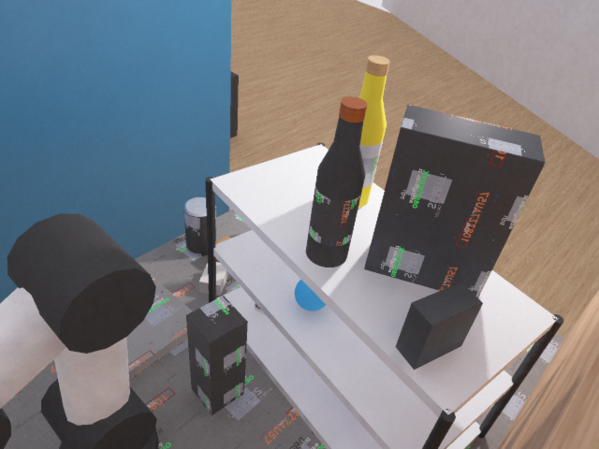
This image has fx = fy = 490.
the can at <197, 226> or the bottle at <338, 189> farther away = can
distance from camera to the box at <437, 325> (metres) = 0.507
the point at <159, 275> depth (from camera) (metres) = 1.048
